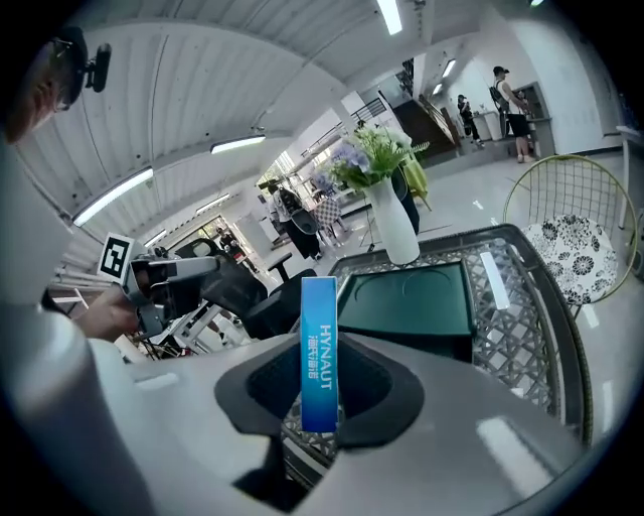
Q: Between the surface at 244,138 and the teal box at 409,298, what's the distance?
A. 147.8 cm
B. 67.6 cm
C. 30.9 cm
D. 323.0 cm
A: D.
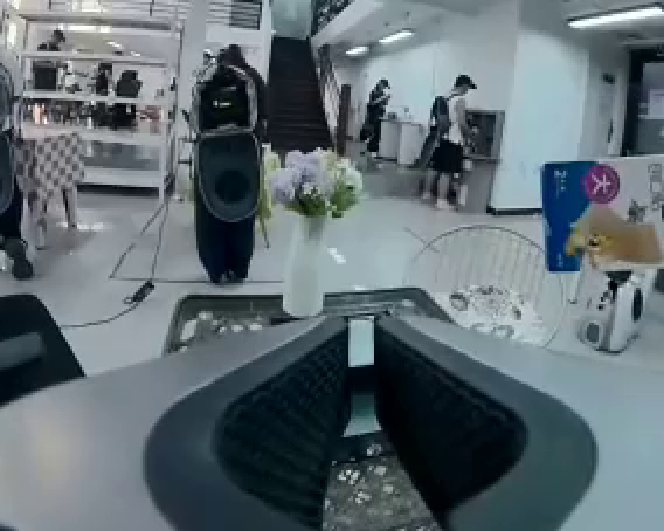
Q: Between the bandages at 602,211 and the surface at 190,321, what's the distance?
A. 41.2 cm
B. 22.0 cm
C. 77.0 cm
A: C.
